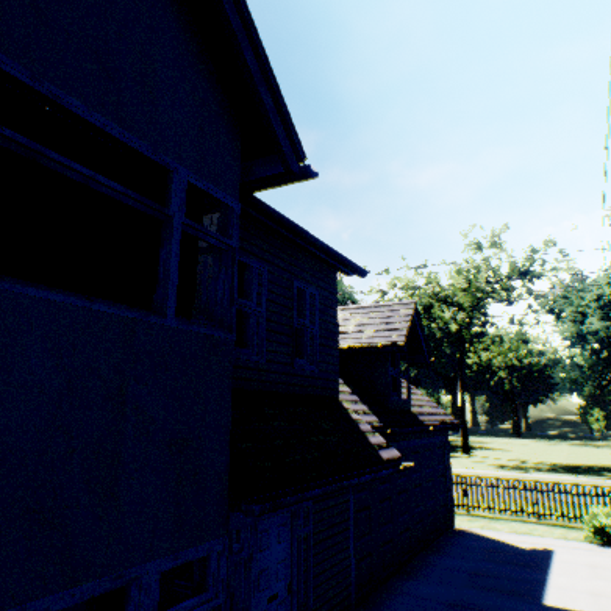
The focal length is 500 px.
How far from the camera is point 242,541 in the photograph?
1523 centimetres

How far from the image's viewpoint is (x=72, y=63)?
12.1 ft

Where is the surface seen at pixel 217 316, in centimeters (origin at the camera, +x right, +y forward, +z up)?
(-97, 538, -10)

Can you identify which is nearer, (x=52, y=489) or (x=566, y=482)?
(x=52, y=489)

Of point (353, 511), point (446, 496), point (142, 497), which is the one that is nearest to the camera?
point (142, 497)

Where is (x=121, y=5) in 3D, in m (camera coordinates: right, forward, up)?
(-1.67, 4.20, 2.71)

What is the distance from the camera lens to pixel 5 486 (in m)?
3.04

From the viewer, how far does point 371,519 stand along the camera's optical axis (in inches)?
460

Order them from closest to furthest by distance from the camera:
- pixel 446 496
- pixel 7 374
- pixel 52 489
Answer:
1. pixel 7 374
2. pixel 52 489
3. pixel 446 496

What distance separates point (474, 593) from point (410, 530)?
2.54m

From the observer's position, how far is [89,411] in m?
3.64

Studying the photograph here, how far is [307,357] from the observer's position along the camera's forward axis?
390 inches

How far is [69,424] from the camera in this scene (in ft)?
11.4

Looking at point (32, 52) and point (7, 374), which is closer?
point (7, 374)

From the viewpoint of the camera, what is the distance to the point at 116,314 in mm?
3925

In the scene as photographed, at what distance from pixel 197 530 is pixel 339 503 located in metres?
6.05

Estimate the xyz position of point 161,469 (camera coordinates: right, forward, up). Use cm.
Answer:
(-124, 427, -138)

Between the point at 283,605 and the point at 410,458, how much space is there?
24.6ft

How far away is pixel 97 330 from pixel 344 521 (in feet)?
26.3

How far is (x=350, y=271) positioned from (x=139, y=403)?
24.9 feet

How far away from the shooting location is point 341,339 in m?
14.8

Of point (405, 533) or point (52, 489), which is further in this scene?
point (405, 533)

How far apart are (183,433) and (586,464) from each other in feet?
154
